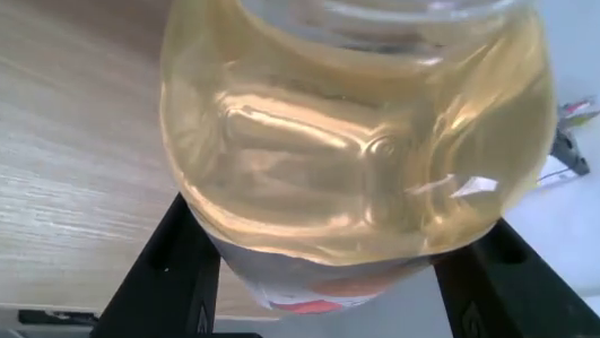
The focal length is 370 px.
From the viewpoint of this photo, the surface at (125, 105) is 40.2 cm away.
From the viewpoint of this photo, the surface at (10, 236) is 29.1 cm away.
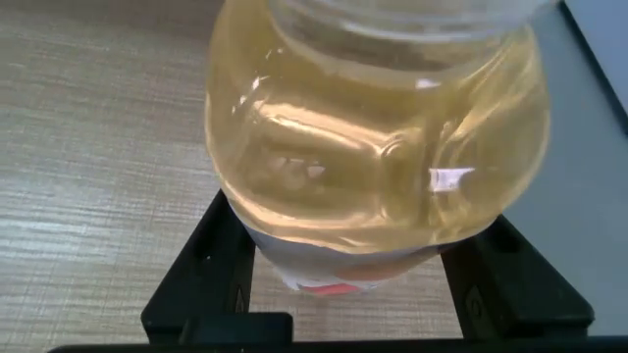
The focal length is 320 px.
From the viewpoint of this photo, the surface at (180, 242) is 17.7 cm away.
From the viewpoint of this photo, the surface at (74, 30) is 21.1 cm away.
